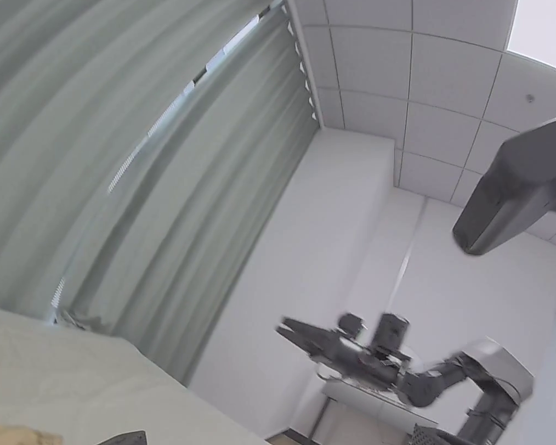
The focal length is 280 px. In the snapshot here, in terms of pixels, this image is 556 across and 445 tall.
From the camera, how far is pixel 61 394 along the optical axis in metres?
0.593

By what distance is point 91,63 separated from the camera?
1048 millimetres

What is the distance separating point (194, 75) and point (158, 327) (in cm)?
156.3

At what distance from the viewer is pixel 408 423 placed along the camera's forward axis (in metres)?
1.760

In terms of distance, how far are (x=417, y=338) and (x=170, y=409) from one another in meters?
2.407

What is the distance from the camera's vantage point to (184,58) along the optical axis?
149.2 cm

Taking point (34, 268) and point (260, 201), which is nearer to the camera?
point (34, 268)

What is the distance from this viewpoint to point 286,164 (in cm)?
266.5

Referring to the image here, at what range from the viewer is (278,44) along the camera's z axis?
210.5cm

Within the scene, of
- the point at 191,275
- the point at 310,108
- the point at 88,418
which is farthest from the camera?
the point at 310,108

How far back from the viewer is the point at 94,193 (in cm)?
122.0

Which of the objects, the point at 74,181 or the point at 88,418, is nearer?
the point at 88,418

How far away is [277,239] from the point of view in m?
2.539

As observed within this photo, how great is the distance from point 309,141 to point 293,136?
36.1 centimetres

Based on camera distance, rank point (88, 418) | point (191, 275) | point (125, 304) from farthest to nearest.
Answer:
point (191, 275) → point (125, 304) → point (88, 418)

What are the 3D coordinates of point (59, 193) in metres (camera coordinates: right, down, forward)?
(-0.941, -0.169, 1.071)

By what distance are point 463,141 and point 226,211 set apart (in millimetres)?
2108

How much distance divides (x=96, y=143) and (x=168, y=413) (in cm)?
119.7

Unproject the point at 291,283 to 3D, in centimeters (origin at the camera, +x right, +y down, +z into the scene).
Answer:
(11.2, 49.9, 232.2)

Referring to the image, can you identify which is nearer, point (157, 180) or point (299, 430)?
point (157, 180)

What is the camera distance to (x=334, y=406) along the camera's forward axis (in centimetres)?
220.6

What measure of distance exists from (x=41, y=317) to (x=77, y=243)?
0.401 m

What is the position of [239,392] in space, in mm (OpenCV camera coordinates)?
(-310, 1323, 1961)
